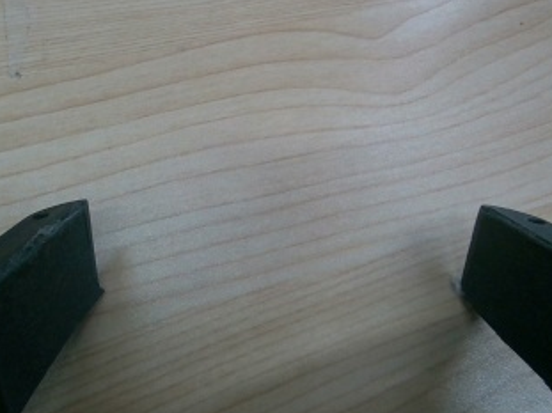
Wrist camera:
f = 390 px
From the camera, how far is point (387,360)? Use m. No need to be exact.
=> approx. 0.09 meters
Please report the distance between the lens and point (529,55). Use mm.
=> approx. 138 millimeters
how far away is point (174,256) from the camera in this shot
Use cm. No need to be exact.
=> approx. 10 centimeters
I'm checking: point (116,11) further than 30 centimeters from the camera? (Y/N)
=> N
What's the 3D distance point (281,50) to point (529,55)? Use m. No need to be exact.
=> approx. 0.08 meters
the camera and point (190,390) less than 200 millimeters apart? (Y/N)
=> Y
